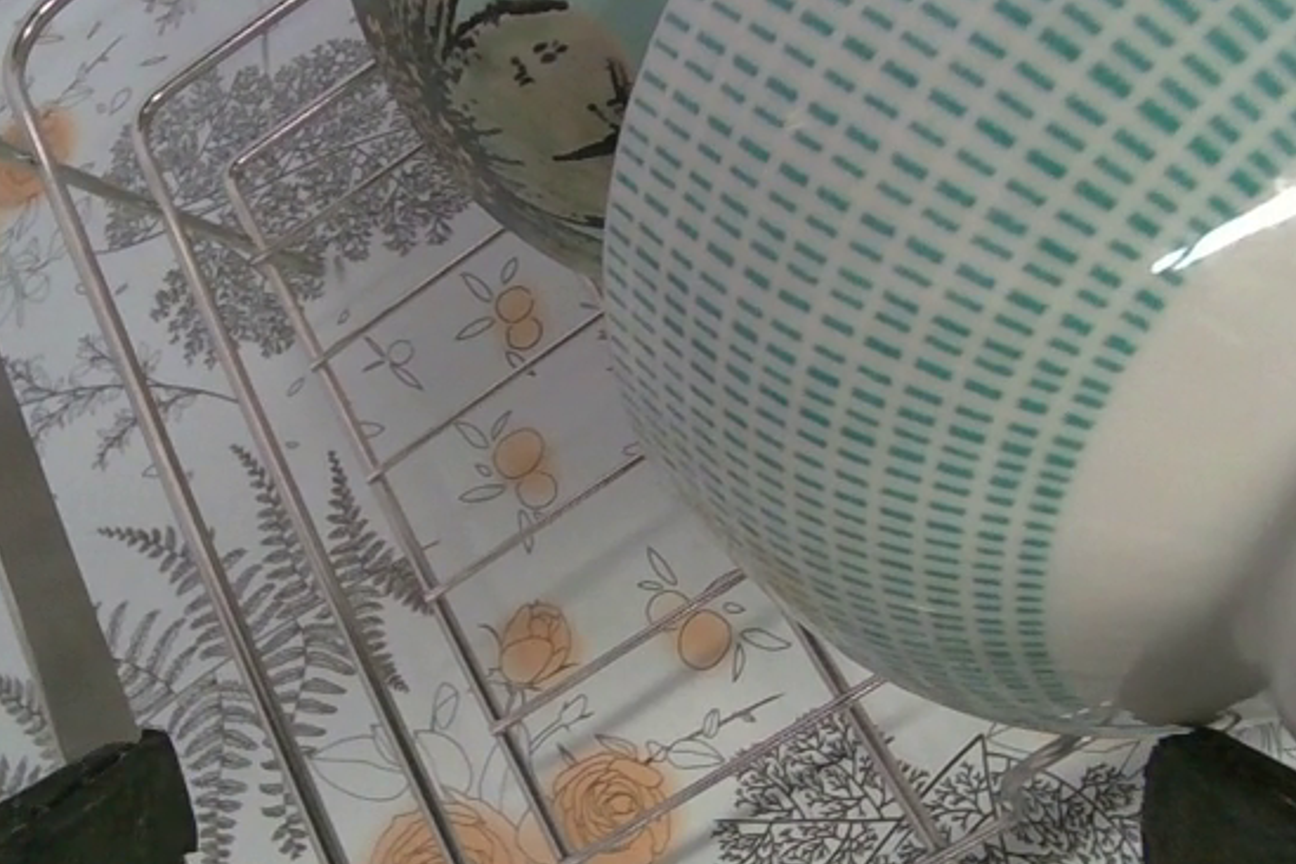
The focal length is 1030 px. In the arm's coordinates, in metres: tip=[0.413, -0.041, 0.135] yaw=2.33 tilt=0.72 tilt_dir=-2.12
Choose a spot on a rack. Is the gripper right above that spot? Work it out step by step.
Rack: at (199, 237)
Spot straight below the gripper: (793, 734)
Offset right in the picture ≈ -0.154 m
Offset up in the picture ≈ 0.128 m
Picture right, in the arm's axes = (cos(yaw), sin(yaw)) = (cos(2.33), sin(2.33)) = (-0.688, 0.725)
Picture up, in the arm's axes = (-sin(yaw), cos(yaw)) = (-0.725, -0.688)
Move = offset right × picture right + offset up × picture up = -0.154 × (-0.688, 0.725) + 0.128 × (-0.725, -0.688) = (0.013, -0.200) m
Target = tip + move = (0.413, -0.041) + (0.013, -0.200) = (0.426, -0.241) m
Distance to move = √(0.013² + (-0.200)²) = 0.200 m
Lined up (within 0.02 m)? 0.200 ≥ 0.02, so no
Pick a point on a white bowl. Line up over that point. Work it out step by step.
White bowl: at (1110, 145)
Spot straight below the gripper: (793, 734)
Offset right in the picture ≈ 0.037 m
Offset up in the picture ≈ 0.041 m
Picture right, in the arm's axes = (cos(yaw), sin(yaw)) = (cos(2.33), sin(2.33)) = (-0.688, 0.725)
Picture up, in the arm's axes = (-sin(yaw), cos(yaw)) = (-0.725, -0.688)
Move = offset right × picture right + offset up × picture up = 0.037 × (-0.688, 0.725) + 0.041 × (-0.725, -0.688) = (-0.055, -0.001) m
Target = tip + move = (0.413, -0.041) + (-0.055, -0.001) = (0.358, -0.042) m
Distance to move = √((-0.055)² + (-0.001)²) = 0.055 m
Lined up already (within 0.02 m)? 0.055 ≥ 0.02, so no
